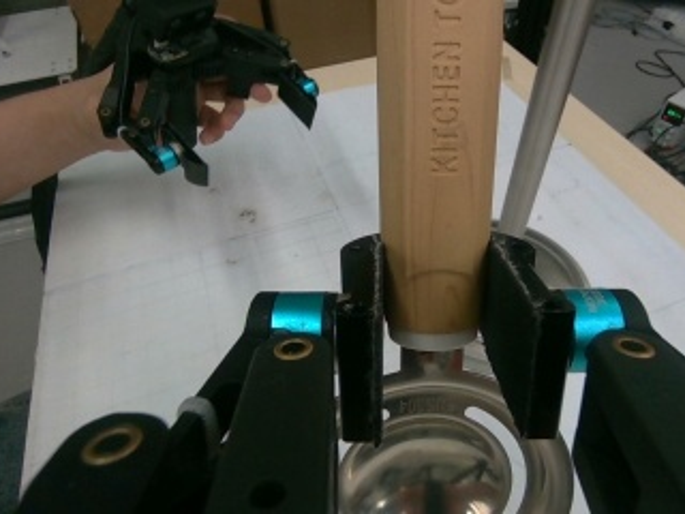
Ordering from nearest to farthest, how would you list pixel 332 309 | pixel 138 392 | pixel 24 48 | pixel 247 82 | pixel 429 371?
pixel 332 309 → pixel 429 371 → pixel 138 392 → pixel 247 82 → pixel 24 48

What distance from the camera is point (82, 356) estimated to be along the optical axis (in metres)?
0.348

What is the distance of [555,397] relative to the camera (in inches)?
2.92

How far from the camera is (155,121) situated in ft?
0.973

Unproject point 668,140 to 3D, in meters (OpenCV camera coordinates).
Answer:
(1.044, -0.375, 1.392)

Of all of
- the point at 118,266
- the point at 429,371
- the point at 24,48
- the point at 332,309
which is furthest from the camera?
the point at 24,48

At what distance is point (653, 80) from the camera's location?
5.620 feet

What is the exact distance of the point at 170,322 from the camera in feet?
1.184

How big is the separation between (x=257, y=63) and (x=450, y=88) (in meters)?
0.286

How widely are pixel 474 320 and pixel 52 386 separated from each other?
335mm

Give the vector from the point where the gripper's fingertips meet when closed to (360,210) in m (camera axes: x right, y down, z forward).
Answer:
(-0.002, -0.048, 0.312)

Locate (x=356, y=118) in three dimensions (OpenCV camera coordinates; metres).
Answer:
(0.016, -0.155, 0.521)

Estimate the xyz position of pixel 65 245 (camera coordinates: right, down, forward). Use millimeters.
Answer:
(-238, -10, 423)

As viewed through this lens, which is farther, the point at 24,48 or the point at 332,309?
the point at 24,48

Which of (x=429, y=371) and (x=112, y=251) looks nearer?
(x=429, y=371)

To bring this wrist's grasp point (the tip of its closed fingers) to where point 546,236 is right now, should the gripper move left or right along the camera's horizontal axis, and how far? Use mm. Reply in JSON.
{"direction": "right", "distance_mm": 155}

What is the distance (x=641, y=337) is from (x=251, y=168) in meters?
0.445

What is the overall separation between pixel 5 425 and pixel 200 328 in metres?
0.199

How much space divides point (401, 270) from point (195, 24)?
30.1 centimetres

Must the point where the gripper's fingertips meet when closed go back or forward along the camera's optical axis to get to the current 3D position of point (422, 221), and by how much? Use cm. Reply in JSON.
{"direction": "back", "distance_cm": 1.9}

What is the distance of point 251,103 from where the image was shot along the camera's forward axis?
1.824 ft

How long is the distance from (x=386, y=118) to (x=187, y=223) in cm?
37.0

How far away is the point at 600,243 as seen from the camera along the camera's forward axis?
1.229ft

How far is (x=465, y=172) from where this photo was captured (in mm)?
89

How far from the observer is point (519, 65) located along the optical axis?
58.2 centimetres

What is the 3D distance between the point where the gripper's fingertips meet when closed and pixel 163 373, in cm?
27.3
